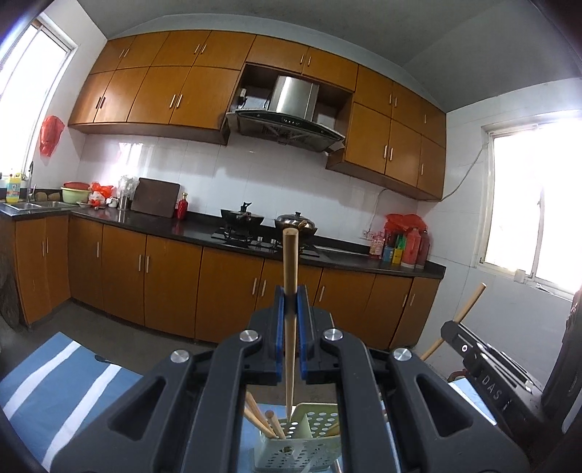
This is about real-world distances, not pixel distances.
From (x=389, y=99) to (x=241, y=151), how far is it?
1.411 m

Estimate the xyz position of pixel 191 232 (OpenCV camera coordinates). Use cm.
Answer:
(-65.5, -3.5, 137.8)

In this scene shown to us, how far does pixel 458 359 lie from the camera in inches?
47.87

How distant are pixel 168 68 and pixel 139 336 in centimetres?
204.3

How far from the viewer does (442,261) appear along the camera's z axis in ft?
5.610

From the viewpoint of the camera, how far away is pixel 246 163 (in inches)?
71.29

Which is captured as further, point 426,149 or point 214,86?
point 426,149

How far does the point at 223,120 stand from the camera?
1388 mm

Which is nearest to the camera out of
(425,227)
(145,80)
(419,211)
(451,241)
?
(145,80)

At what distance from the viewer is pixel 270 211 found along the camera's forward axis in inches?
74.68

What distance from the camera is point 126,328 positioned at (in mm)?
1199

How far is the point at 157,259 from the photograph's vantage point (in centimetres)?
122.6

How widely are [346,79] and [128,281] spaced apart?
2.269m

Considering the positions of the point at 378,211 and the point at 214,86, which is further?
the point at 378,211

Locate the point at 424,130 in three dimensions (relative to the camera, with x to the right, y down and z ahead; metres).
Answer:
(1.282, -1.024, 1.680)

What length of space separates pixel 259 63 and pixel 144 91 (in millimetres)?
949

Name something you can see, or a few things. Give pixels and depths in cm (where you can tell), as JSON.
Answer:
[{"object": "chopstick", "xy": [290, 291], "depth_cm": 10.8}, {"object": "perforated holder", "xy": [291, 451]}]

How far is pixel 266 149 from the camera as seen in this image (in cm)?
182.5
